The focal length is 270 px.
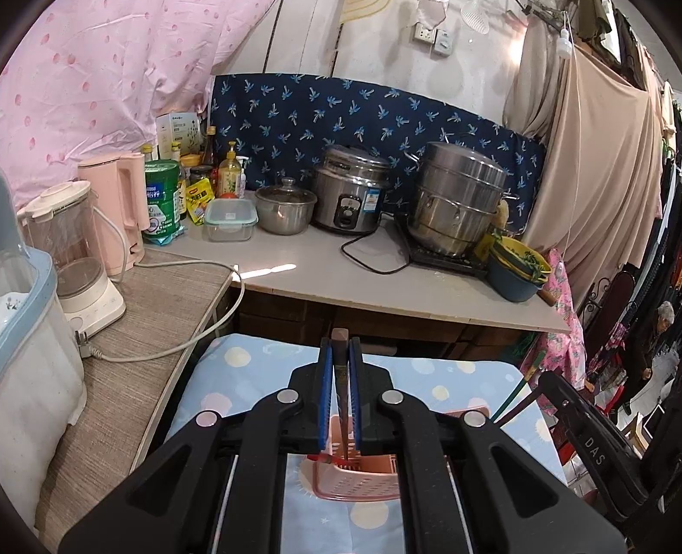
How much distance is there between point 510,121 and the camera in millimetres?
892

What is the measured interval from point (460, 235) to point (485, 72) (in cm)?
86.7

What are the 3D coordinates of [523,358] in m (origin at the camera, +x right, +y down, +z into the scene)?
(0.727, 0.328, 0.841)

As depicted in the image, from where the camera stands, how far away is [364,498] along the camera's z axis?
0.251 metres

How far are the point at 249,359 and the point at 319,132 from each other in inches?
33.42

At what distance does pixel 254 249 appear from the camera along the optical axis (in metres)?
0.667

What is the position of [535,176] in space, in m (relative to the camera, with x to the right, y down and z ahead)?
(0.858, -0.441, 0.877)

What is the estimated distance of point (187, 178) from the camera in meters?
0.710

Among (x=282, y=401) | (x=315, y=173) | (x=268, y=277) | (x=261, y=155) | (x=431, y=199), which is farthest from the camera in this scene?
(x=261, y=155)

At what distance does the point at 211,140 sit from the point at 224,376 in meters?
0.800

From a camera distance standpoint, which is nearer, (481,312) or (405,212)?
(481,312)

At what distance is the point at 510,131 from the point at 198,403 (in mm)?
1348

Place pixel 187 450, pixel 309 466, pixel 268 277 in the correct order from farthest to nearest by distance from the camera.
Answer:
pixel 268 277
pixel 309 466
pixel 187 450

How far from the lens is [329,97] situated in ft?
2.703

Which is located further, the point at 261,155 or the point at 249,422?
the point at 261,155

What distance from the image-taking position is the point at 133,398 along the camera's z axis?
0.240 meters

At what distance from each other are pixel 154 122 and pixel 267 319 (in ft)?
2.566

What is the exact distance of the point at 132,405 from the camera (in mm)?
232

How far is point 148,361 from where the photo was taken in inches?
11.55

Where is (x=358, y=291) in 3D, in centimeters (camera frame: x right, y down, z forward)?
(4.0, 3.2, 60.5)

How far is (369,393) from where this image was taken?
0.267 ft

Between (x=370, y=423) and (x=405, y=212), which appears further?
(x=405, y=212)

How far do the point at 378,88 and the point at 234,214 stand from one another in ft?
2.273
